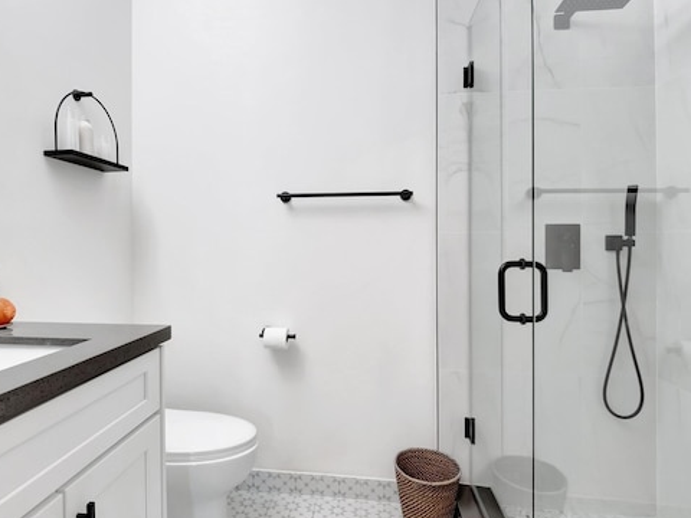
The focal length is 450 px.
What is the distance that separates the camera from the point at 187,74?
6.36 ft

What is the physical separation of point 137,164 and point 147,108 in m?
0.25

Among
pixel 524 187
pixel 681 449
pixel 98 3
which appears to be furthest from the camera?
pixel 98 3

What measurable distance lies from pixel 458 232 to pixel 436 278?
0.22 m

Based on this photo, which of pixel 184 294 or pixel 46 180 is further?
pixel 184 294

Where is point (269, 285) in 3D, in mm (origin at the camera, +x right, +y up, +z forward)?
(-325, -112, 1928)

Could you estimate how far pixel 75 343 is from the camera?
3.16 ft

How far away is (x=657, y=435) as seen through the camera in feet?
2.98

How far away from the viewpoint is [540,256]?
1139 mm

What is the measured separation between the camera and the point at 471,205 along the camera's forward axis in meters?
1.75

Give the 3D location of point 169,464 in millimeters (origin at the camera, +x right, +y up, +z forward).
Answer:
(-534, -618, 1366)

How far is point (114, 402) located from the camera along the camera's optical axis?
901 millimetres

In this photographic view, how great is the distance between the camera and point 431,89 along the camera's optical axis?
6.10 ft

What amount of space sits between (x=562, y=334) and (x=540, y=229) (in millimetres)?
252

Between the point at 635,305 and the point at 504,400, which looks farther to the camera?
the point at 504,400

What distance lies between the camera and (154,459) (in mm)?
1076

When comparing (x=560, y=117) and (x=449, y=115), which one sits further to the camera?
(x=449, y=115)

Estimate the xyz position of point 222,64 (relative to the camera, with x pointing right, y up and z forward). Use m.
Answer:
(-0.53, 0.85, 1.92)

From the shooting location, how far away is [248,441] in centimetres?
147

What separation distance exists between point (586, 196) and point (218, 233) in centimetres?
143

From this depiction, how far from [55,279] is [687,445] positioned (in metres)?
1.78

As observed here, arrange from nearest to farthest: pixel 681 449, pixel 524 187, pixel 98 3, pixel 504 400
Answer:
1. pixel 681 449
2. pixel 524 187
3. pixel 504 400
4. pixel 98 3

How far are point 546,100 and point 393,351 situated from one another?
1.14 m
